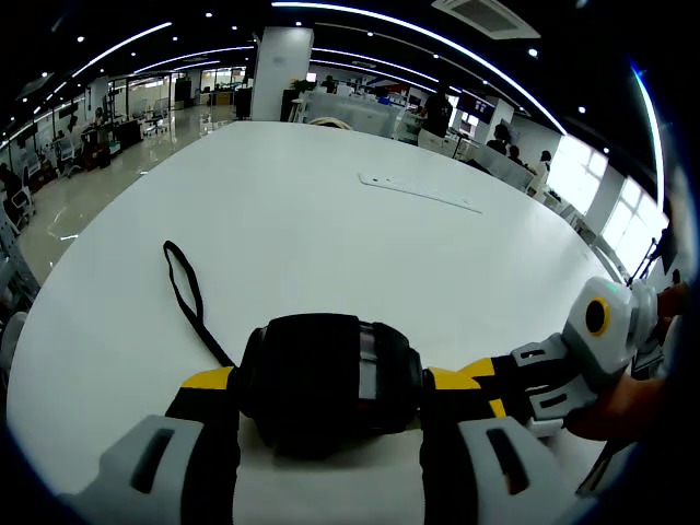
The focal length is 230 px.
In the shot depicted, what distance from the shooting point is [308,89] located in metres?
2.51

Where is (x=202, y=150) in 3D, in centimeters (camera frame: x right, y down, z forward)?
(-33.9, -28.7, 44.1)

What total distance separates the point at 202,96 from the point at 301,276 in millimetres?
6561

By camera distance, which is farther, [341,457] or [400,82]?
[400,82]

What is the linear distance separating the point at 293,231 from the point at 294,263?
53 millimetres

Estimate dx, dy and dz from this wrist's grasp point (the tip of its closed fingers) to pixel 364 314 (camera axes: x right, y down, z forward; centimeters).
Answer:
(1.7, -1.8, 7.8)

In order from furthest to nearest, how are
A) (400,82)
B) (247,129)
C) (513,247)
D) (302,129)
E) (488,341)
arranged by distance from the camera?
1. (400,82)
2. (302,129)
3. (247,129)
4. (513,247)
5. (488,341)

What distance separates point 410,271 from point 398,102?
21.904 ft

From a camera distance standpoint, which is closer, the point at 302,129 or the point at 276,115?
the point at 302,129

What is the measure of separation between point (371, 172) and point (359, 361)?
18.05 inches

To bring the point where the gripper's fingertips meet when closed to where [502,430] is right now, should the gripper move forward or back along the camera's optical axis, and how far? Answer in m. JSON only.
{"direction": "back", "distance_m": 0.068}

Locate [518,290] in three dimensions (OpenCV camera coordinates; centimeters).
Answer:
(26.5, 3.5, 26.8)

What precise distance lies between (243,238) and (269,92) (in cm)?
517.1

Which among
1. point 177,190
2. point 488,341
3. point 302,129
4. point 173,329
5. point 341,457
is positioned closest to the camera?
point 341,457

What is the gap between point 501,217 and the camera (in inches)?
19.17

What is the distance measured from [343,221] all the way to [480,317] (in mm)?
204

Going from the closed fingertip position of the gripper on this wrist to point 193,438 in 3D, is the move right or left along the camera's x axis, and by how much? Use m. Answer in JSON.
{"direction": "left", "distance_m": 0.051}

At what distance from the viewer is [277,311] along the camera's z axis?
7.03 inches

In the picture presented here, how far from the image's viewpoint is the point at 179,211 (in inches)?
9.79

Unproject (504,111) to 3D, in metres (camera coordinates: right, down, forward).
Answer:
(4.745, -4.522, 4.221)

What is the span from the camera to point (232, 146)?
47.9 centimetres

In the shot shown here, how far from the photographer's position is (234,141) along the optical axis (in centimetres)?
51.0

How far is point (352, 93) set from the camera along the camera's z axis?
13.423 ft

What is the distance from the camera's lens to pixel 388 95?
499.3cm

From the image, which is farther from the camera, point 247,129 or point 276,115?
point 276,115

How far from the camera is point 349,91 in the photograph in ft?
13.00

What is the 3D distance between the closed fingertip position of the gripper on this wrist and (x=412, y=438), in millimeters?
74
